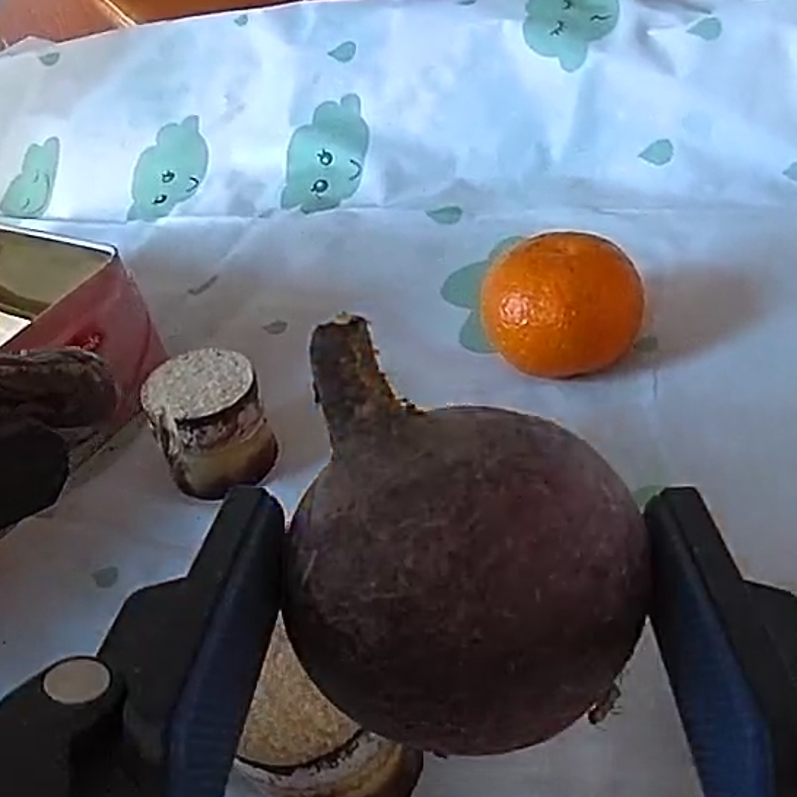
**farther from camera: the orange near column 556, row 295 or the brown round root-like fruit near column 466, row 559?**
the orange

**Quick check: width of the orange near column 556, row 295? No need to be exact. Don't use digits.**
five centimetres

